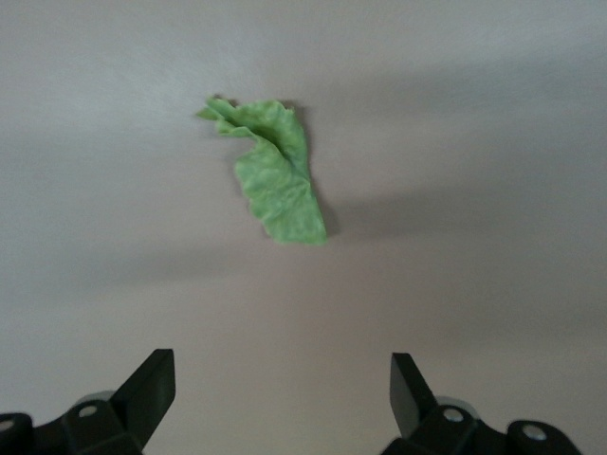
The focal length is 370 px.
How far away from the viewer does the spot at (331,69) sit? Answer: That's 276 mm.
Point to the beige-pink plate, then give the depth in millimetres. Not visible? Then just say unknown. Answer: unknown
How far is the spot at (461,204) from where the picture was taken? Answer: Roughly 312 mm.
